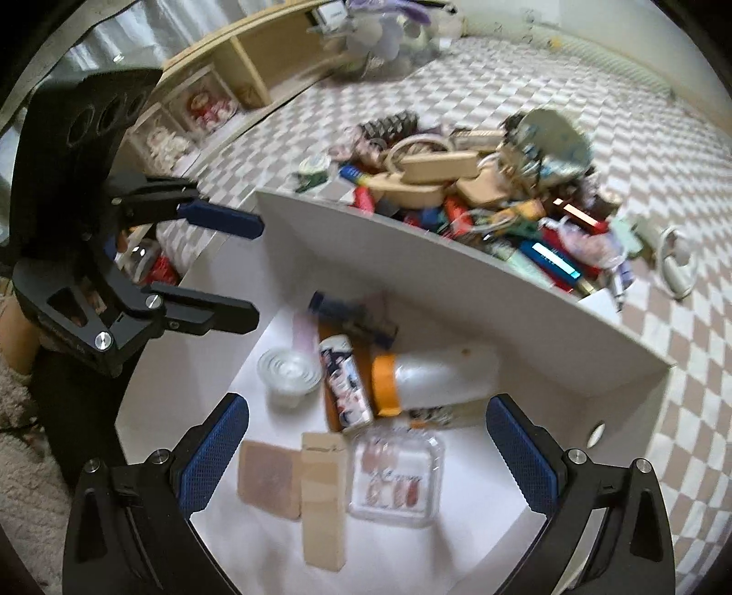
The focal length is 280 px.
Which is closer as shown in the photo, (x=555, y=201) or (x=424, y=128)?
(x=555, y=201)

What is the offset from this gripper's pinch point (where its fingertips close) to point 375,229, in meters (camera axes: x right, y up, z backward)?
(0.003, 0.086, -0.031)

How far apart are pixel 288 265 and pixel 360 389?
153 millimetres

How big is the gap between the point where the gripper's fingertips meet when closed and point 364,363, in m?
0.100

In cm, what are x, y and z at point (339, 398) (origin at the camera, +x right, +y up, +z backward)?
(-2.2, -6.4, -20.8)

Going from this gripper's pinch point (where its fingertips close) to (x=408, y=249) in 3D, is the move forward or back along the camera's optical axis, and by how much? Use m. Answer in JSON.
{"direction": "forward", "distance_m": 0.028}

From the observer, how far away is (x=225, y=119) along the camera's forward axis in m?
0.567

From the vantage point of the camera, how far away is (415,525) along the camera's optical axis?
173mm

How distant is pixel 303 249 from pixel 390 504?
25.3 cm

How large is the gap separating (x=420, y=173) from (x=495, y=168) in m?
0.093

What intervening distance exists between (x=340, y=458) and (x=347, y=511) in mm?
49

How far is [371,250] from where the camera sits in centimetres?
19.4

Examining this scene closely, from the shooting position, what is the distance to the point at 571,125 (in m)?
0.177

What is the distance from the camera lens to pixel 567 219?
9.20 inches

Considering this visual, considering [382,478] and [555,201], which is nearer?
[382,478]

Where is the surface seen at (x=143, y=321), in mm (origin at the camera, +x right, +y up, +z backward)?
(-88, -3, -84)

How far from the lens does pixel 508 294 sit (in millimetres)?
129

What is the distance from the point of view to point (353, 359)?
0.226 m

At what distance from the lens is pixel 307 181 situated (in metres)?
0.384

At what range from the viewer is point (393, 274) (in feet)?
0.693

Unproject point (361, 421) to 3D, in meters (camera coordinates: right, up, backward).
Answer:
(-0.005, -0.077, -0.193)

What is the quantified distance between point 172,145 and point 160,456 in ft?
2.569

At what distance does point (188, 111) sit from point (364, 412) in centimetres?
83.8

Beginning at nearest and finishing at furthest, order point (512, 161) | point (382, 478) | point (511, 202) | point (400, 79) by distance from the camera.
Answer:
point (382, 478) → point (512, 161) → point (511, 202) → point (400, 79)

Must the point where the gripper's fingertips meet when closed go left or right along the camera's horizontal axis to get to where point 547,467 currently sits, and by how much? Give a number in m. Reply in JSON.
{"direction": "right", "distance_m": 0.051}

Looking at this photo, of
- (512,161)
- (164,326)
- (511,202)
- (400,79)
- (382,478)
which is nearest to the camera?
(164,326)

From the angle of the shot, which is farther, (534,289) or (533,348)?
(533,348)
